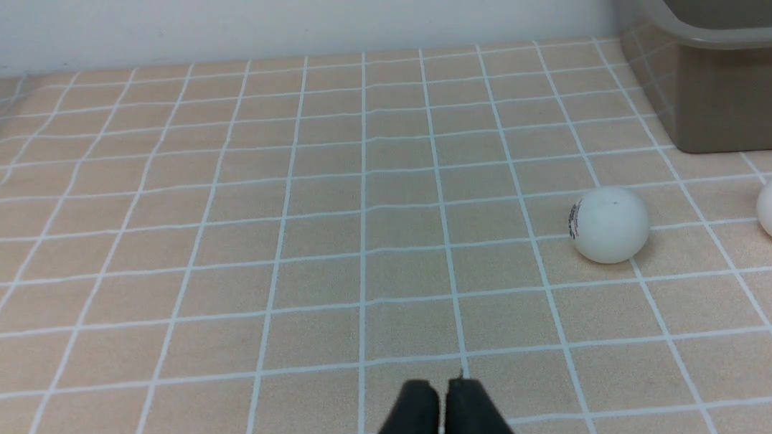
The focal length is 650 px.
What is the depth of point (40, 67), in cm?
56.6
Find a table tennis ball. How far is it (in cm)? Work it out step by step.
Position in the image: (608, 217)
Opposite edges: (571, 235), (648, 213)
Apparent size = sqrt((648 - 571)^2 + (235 - 213)^2) = 80 px
Real size: about 3.8 cm
Distance = focal length * real size / apparent size = 650 * 3.8 / 80 = 30.9 cm
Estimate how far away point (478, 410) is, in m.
0.101
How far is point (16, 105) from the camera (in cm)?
51.8
